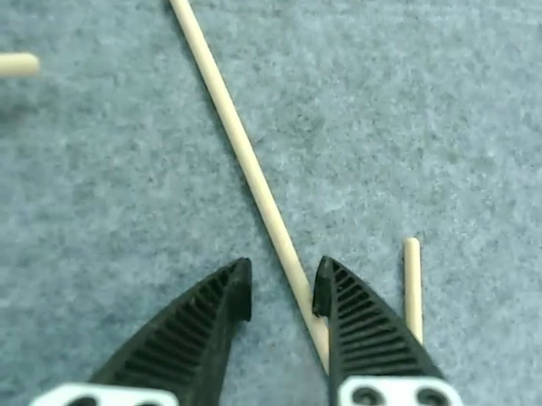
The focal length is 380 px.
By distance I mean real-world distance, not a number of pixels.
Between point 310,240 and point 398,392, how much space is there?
8.4 centimetres

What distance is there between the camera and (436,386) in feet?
0.255

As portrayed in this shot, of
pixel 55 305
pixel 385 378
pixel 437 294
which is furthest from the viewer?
pixel 437 294

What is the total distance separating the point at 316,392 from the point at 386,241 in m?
0.069

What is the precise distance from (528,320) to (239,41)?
0.194 metres

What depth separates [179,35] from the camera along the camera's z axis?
0.152 metres

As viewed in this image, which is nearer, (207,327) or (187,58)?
(207,327)

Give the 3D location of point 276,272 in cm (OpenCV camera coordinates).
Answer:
(-0.2, 2.8, 15.4)

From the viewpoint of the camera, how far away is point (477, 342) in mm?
181

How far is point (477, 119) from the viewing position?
20.1cm

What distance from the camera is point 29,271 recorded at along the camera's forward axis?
0.123m

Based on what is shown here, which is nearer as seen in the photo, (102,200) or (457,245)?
(102,200)

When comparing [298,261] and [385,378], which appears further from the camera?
[298,261]

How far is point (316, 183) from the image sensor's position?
16.1 centimetres

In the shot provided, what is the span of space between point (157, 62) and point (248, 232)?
0.075m

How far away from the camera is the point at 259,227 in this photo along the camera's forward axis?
0.154 meters

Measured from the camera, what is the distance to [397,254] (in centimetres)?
17.1

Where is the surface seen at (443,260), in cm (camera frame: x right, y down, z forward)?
(7.6, 2.7, 18.0)

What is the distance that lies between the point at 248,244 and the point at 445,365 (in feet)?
0.346

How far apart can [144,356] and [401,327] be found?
6.2 centimetres

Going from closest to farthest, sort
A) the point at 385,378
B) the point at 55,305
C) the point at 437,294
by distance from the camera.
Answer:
1. the point at 385,378
2. the point at 55,305
3. the point at 437,294

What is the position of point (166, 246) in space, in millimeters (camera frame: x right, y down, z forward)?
(-42, 16, 139)

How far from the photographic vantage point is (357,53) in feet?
0.584
